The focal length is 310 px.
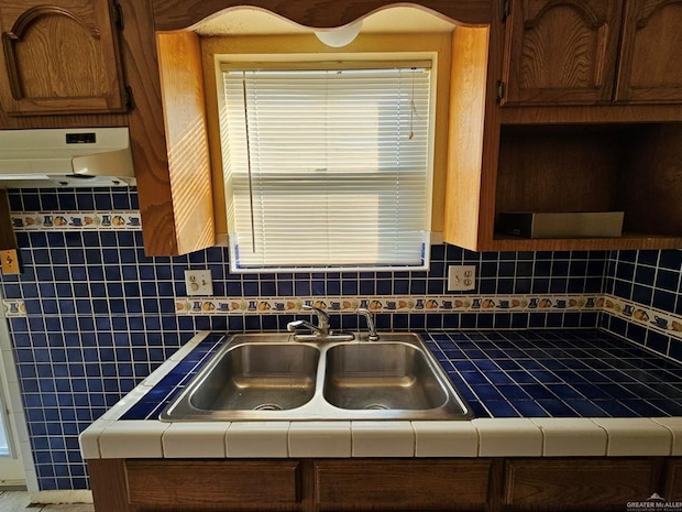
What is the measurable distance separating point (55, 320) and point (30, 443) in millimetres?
648

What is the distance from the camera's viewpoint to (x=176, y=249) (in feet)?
3.35

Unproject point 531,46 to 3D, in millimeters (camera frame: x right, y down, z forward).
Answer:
(553, -606, 916)

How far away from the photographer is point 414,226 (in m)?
1.41

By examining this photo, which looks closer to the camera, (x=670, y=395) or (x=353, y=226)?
(x=670, y=395)

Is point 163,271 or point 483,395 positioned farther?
point 163,271

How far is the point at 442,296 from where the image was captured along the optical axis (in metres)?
1.39

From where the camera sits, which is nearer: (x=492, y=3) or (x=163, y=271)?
(x=492, y=3)

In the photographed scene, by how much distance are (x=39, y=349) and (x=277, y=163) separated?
1.37 m

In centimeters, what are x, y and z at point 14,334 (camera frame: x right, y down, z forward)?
(-146, 35, 139)

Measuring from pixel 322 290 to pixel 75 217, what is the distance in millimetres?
1087

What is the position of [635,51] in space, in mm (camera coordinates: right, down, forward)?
(848, -590, 913)

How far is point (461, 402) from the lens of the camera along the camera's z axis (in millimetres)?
882

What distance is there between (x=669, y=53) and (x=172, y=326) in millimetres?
1986

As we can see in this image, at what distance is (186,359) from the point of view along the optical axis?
117 centimetres

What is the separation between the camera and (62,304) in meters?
1.37

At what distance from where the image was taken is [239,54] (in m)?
1.23

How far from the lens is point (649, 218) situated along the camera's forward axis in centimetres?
115

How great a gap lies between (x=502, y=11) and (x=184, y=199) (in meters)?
1.13

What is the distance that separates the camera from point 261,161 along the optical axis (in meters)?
1.34

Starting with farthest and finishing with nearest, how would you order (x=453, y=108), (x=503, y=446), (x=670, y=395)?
(x=453, y=108), (x=670, y=395), (x=503, y=446)

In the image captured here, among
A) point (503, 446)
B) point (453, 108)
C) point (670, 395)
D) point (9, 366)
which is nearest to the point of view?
point (503, 446)

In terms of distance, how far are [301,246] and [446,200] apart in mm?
650
